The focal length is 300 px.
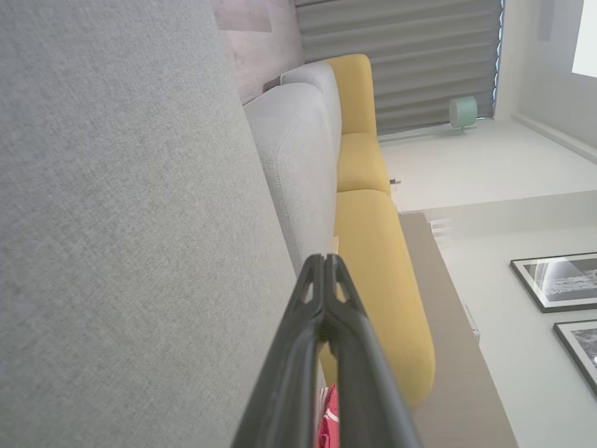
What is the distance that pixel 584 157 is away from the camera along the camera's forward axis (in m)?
2.17

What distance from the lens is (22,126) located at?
0.13m

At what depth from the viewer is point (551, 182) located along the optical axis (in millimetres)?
1962

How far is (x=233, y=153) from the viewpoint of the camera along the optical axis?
0.32 meters

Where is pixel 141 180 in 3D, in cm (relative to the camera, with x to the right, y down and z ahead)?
(-9.4, -2.6, 18.9)

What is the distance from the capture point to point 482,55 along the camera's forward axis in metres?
3.16

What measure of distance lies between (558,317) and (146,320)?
5.988 ft

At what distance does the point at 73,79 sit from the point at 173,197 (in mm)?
83

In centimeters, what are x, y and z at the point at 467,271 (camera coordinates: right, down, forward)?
(103.7, 29.0, 176.6)

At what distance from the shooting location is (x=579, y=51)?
2218mm

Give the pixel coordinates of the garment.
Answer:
(328, 419)

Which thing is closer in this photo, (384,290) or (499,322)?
(384,290)

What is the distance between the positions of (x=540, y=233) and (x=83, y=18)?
8.161ft

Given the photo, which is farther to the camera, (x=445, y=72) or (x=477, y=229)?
(x=445, y=72)

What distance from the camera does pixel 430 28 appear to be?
10.226 ft

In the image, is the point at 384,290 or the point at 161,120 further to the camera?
the point at 384,290

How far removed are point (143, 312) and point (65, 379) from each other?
0.160ft

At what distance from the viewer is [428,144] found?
10.315 feet
